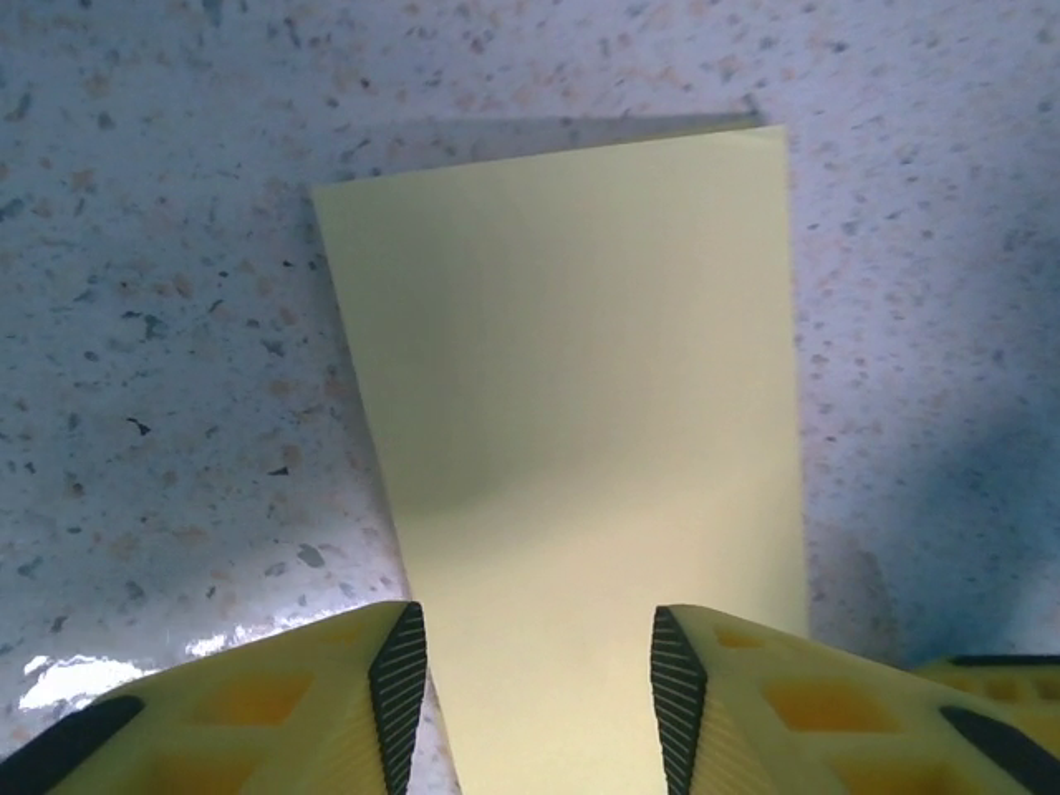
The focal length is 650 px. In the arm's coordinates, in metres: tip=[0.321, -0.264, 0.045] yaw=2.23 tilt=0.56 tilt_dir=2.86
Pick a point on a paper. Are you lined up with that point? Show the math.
Paper: at (568, 318)
Where the gripper would land: (461, 552)
Gap right in the picture ≈ 0.022 m
Gap up in the picture ≈ 0.043 m
Picture right, in the arm's axes = (cos(yaw), sin(yaw)) = (cos(2.23), sin(2.23)) = (-0.612, 0.790)
Picture up, in the arm's axes = (-sin(yaw), cos(yaw)) = (-0.790, -0.612)
Move = gap right × picture right + gap up × picture up = 0.022 × (-0.612, 0.790) + 0.043 × (-0.790, -0.612) = (-0.047, -0.009) m
Goal = tip + move = (0.321, -0.264) + (-0.047, -0.009) = (0.274, -0.273) m
Length of the move = √((-0.047)² + (-0.009)²) = 0.048 m
Lined up (within 0.02 m)? 0.048 ≥ 0.02, so no
